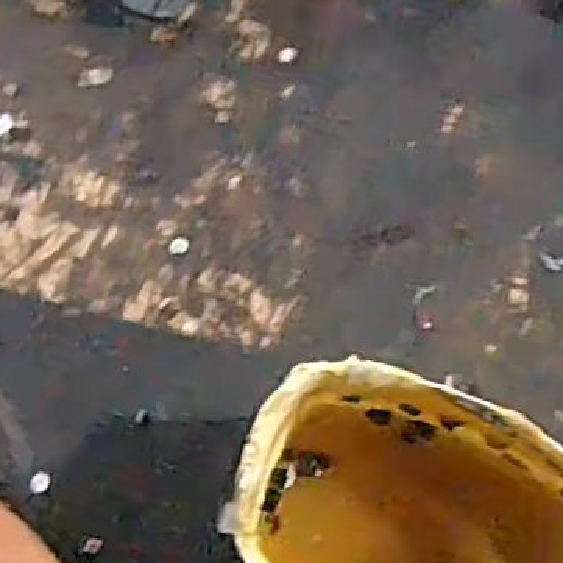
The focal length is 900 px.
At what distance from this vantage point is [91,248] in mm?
647

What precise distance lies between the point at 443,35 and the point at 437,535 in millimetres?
373

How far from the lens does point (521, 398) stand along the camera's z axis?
584mm

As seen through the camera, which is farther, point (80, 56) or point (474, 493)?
point (80, 56)

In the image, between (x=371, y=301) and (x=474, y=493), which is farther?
(x=371, y=301)

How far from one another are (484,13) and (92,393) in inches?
15.71

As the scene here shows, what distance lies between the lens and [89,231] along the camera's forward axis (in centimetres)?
65.2

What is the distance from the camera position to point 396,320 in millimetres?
607

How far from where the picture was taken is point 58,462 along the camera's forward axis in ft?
1.94

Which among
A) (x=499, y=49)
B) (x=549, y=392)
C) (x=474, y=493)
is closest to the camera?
(x=474, y=493)

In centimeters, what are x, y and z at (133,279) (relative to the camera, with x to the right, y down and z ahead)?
(-10.1, -0.1, 63.4)

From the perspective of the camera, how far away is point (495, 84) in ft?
2.19

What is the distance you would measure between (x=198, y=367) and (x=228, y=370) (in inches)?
0.80

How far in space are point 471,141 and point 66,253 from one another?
11.88 inches

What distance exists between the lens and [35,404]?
0.60 m

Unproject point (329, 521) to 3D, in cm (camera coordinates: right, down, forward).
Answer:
(2.8, 13.9, 52.0)

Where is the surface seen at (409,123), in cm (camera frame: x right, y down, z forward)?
(9.5, -11.6, 66.4)

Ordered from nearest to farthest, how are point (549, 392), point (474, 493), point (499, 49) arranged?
point (474, 493) < point (549, 392) < point (499, 49)

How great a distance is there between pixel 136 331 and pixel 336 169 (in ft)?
0.60

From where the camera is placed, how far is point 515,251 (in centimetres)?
62.1

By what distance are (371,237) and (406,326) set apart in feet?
0.23

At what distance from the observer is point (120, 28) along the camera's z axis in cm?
70.1
